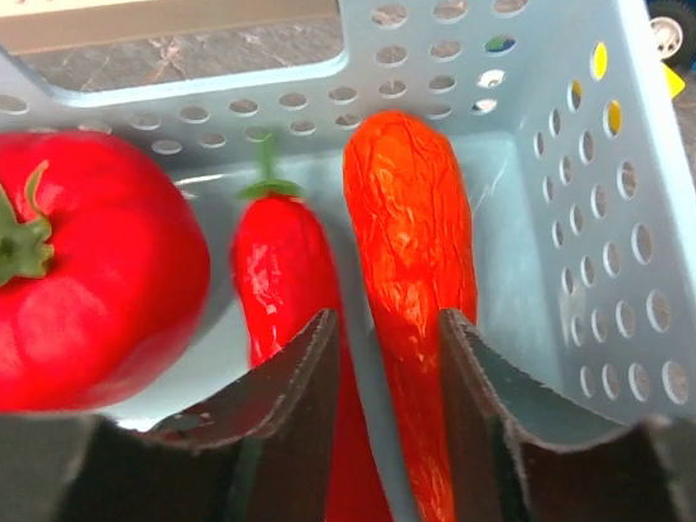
How far away does the red chili at (285, 267) sit from the point where this was shot? Use cm. Write numbers in words.
Answer: Sixteen centimetres
between the orange carrot at (411, 230) and the red tomato at (27, 267) which is further from camera
Answer: The orange carrot
In the actual world, the spot at pixel (187, 332) is how far from the spot at pixel (261, 318)? Use cm. Write numbers in words.
Answer: Two centimetres
How much distance separates the camera from the spot at pixel (607, 359)? Use cm. Write numbers in words.
Answer: Fourteen centimetres
What's the as-the-crow-flies distance from the red tomato at (27, 267) to the red chili at (285, 267)? Use cm. Write numbers in words.
Answer: Six centimetres
In terms of distance from the camera, does the spot at pixel (261, 318) exceed the light-blue basket at (619, 203)? Reply YES or NO.
Answer: YES
How far away does the spot at pixel (368, 185) sit from the point where this was shot? Use cm. Write numbers in words.
Answer: Sixteen centimetres
